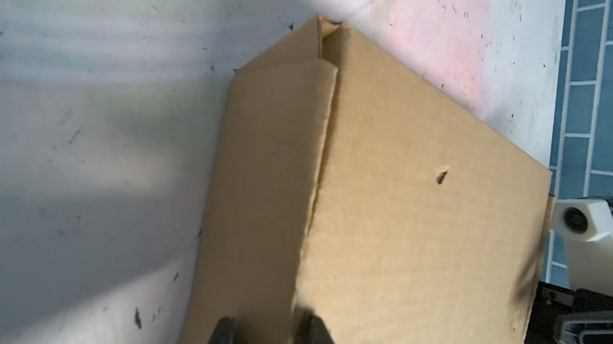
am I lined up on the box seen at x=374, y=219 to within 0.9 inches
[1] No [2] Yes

1

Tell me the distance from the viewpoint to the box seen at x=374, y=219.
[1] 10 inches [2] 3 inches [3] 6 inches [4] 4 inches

4

